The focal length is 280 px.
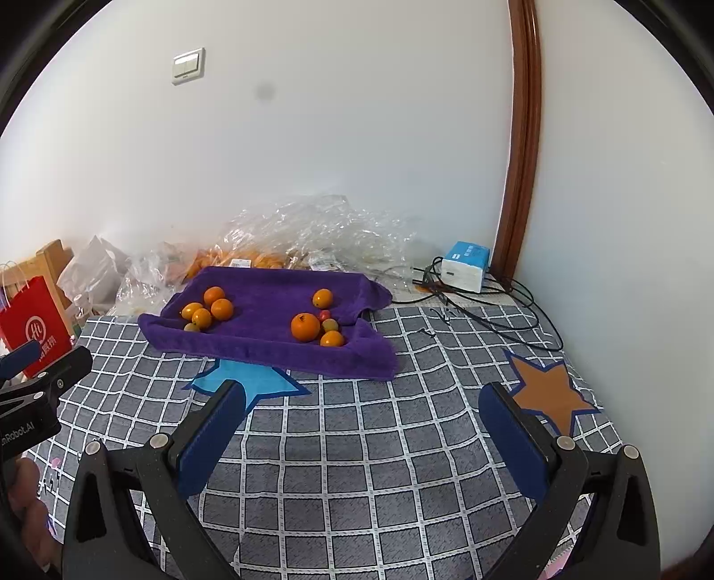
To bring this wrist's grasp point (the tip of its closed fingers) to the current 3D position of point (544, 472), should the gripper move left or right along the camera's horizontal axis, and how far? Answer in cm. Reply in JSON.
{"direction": "right", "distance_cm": 5.0}

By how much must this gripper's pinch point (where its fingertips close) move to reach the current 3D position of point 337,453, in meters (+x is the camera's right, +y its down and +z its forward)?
(-0.027, 0.118, 0.123)

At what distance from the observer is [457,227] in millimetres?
648

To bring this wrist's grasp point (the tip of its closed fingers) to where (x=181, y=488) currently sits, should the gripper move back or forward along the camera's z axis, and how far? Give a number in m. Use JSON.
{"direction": "back", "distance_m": 0.080}

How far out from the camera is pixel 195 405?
279mm

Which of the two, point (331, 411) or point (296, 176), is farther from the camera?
point (296, 176)

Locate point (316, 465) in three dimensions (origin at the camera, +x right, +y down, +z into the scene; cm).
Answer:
(-4.6, 16.1, 23.9)

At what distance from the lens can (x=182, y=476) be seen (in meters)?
0.052

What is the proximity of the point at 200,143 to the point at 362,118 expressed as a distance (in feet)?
1.246

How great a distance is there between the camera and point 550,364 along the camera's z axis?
0.358 metres

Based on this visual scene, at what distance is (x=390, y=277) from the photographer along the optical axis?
1.829 ft

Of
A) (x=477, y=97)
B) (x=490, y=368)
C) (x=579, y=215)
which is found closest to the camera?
(x=490, y=368)

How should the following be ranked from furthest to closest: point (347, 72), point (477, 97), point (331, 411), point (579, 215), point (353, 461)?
point (477, 97)
point (347, 72)
point (579, 215)
point (331, 411)
point (353, 461)

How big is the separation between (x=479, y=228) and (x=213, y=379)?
0.671m

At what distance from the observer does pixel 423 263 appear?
63.8 centimetres

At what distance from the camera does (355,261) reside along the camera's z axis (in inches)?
22.17

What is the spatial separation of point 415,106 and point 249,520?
2.435 feet

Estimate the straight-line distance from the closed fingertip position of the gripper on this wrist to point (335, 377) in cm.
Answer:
22.4

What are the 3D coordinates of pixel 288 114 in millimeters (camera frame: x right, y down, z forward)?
(-160, -409, 478)

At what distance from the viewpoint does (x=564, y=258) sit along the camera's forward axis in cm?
45.5

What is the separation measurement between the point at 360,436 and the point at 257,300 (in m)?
0.312

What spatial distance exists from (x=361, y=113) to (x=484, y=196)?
1.173 feet

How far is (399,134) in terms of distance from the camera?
52.2 centimetres

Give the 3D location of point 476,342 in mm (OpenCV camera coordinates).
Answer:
(180, 62, 405)

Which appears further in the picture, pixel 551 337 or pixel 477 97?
pixel 477 97

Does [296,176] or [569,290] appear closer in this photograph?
[569,290]

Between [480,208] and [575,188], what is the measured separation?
0.873ft
